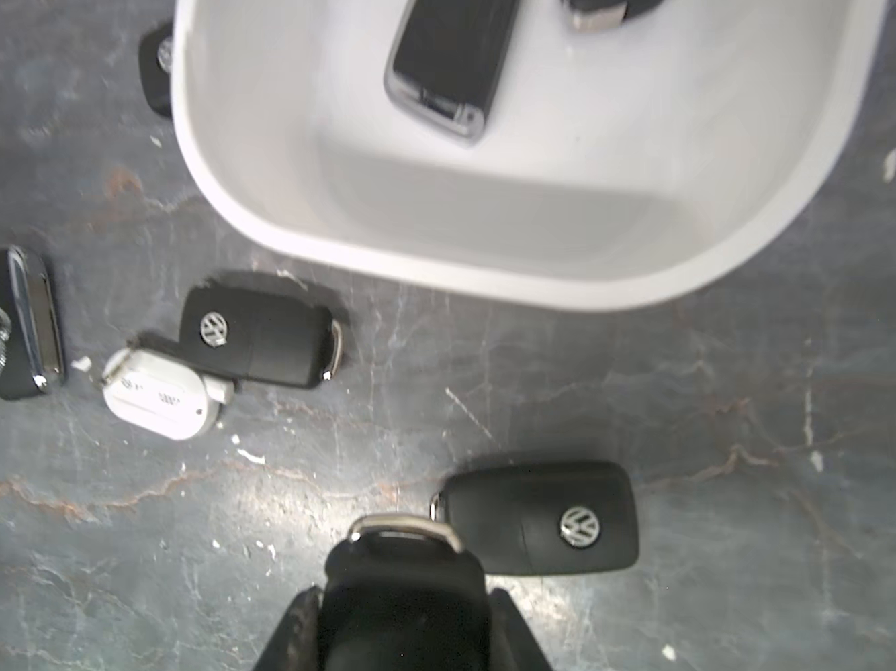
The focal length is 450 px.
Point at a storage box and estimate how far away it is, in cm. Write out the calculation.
Location: (467, 288)
Opposite edges: (174, 127), (852, 127)
Size in pixels = 852 - 174 = 678 px
Physical size ~ 15.8 cm
Depth = focal length * physical size / size in pixels = 450 * 15.8 / 678 = 10.5 cm
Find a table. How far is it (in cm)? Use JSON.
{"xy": [50, 571], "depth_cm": 22.4}
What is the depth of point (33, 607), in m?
0.226
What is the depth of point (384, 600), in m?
0.084
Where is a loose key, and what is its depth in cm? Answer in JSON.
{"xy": [545, 517], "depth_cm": 15.1}
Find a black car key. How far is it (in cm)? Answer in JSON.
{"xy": [399, 655], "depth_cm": 8.1}
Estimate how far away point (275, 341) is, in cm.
17.5
